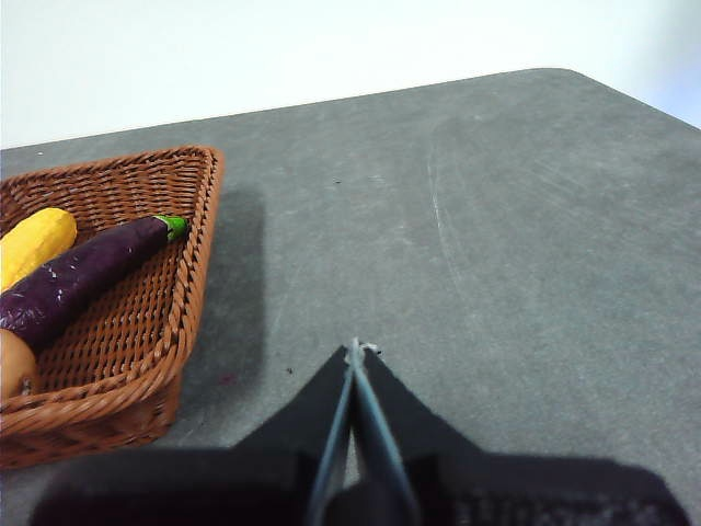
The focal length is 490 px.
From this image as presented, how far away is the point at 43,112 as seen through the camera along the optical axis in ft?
2.16

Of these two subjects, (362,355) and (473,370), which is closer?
(362,355)

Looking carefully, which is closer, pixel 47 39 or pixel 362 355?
pixel 362 355

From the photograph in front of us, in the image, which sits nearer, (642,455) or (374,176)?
(642,455)

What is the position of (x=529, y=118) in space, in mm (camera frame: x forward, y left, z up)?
(585, -201, 168)

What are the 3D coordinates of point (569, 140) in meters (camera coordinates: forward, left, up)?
(0.517, -0.218, 0.126)

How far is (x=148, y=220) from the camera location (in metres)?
0.37

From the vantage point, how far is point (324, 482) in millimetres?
81

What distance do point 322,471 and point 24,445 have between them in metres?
0.22

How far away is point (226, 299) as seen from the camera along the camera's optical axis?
0.36 metres

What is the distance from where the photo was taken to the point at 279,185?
507mm

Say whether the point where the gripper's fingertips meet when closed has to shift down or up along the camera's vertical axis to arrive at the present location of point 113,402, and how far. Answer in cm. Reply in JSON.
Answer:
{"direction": "down", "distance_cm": 3.0}

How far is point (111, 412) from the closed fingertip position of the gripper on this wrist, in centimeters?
13.9

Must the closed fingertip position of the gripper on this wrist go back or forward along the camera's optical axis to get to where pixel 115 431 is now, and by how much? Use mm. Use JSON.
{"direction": "forward", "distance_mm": 113}

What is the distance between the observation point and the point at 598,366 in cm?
27.0

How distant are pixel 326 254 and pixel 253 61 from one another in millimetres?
387

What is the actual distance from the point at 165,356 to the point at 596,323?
0.788 ft

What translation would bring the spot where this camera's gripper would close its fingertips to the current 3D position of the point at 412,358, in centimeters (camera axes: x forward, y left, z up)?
(16.6, -3.0, -2.8)

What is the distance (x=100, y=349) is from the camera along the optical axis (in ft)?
1.01

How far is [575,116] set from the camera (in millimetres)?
570

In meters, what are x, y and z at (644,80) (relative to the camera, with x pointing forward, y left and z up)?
(0.729, -0.419, 0.266)

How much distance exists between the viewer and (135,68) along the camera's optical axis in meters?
0.64

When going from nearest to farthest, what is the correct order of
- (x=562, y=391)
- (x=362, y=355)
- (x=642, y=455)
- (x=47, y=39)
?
1. (x=362, y=355)
2. (x=642, y=455)
3. (x=562, y=391)
4. (x=47, y=39)

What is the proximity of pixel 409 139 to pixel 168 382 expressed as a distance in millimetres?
427

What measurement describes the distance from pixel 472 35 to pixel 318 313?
512 mm

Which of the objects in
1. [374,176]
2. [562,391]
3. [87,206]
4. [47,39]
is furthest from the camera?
[47,39]

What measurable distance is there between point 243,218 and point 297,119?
0.899ft
